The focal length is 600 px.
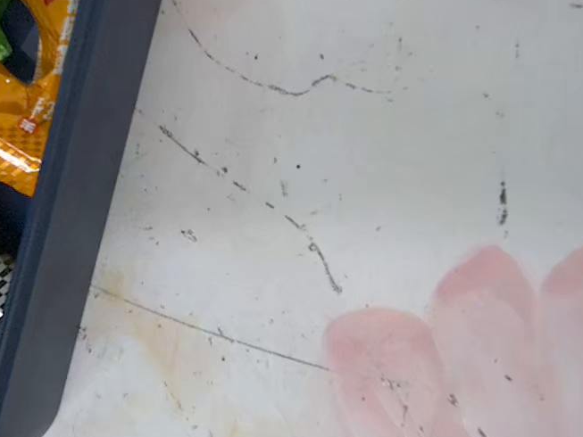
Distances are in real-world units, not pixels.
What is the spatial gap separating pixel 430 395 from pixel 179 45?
0.138 m

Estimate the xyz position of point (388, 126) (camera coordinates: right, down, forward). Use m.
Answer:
(0.031, -0.030, 0.209)

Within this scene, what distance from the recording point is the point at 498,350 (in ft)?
0.690

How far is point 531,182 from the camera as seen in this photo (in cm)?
20.9

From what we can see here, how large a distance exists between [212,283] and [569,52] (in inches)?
5.37

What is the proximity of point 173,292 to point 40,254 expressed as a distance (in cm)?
6.1

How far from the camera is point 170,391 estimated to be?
0.692 ft

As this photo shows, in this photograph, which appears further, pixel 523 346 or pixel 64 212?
pixel 523 346

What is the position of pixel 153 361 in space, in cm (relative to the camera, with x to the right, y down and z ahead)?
(-5.0, 4.6, 21.1)

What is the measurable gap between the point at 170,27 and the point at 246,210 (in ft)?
0.222

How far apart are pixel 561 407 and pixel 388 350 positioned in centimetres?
5.3

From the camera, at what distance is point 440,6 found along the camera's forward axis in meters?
0.208

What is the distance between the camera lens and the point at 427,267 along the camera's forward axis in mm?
210

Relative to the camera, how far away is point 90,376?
211 mm

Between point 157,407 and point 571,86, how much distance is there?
0.169 metres

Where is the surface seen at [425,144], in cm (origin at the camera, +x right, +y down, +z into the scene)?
(4.2, -2.4, 20.9)

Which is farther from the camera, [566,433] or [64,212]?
[566,433]

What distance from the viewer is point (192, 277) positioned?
0.210 meters

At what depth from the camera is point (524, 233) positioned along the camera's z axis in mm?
210

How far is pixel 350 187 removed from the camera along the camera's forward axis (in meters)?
0.209
